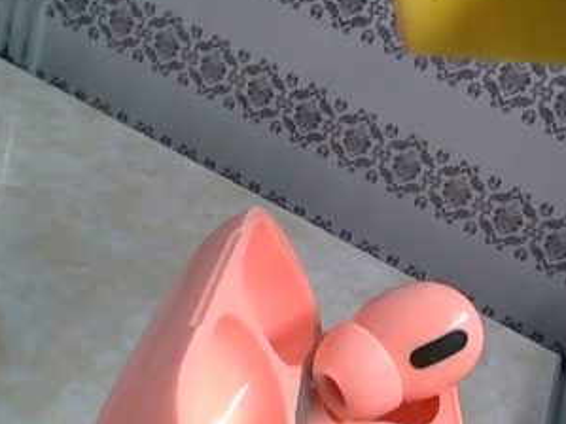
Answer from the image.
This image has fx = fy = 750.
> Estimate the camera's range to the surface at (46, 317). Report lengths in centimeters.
53.0 cm.
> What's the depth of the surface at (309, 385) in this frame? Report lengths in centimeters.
9.6 cm.
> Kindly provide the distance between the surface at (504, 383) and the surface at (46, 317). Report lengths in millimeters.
377 mm.
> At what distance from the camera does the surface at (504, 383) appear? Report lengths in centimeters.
62.9 cm.
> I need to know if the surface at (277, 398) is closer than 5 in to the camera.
Yes.
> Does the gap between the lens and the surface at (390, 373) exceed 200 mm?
No.
